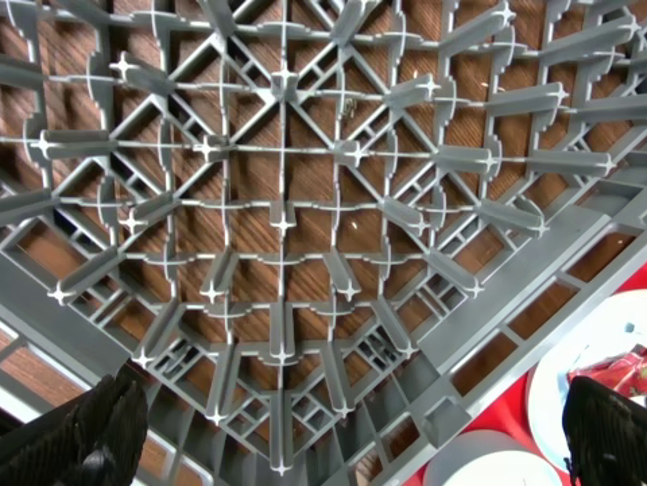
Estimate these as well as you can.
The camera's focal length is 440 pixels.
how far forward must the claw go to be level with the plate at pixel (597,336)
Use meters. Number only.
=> 0.228
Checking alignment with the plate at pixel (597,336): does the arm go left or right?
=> right
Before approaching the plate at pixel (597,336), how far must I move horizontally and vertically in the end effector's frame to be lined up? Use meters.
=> right: 0.207, down: 0.162
